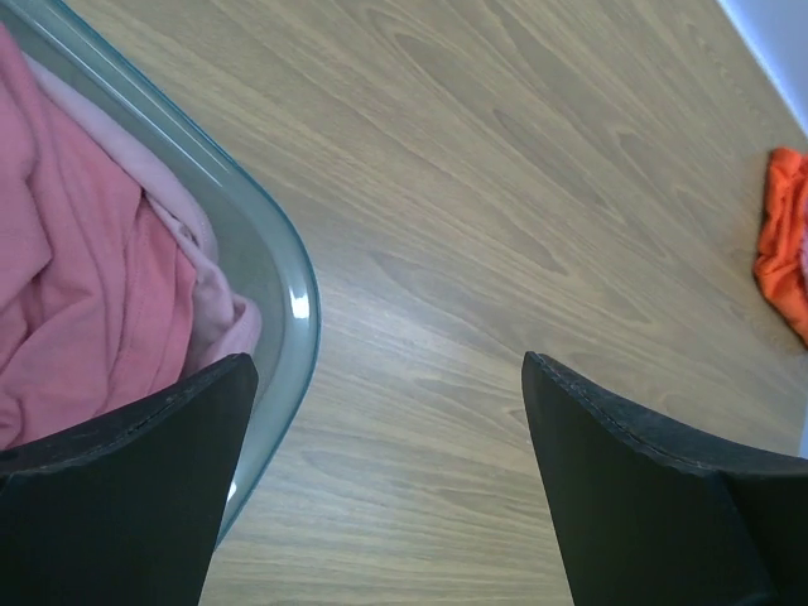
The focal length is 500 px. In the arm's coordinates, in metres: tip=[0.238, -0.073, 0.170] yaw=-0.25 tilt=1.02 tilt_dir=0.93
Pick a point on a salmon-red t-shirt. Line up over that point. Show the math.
Salmon-red t-shirt: pixel (76, 291)
Spot straight below the gripper: (294, 349)
Gap right in the image ≈ -0.083 m
Gap up in the image ≈ 0.024 m
Image right, in the arm's axes = (cos(yaw), sin(yaw)) = (cos(-0.25), sin(-0.25)) = (0.969, -0.247)
Image up, in the arm's axes = (-sin(yaw), cos(yaw)) = (0.247, 0.969)
Move = gap right * image right + gap up * image up = -0.083 * (0.969, -0.247) + 0.024 * (0.247, 0.969) = (-0.074, 0.044) m
Goal = tip + move = (0.238, -0.073) + (-0.074, 0.044) = (0.164, -0.029) m
Distance to move = sqrt((-0.074)^2 + 0.044^2) = 0.086 m
Lined up before the move (within 0.02 m)? 0.086 >= 0.02, so no
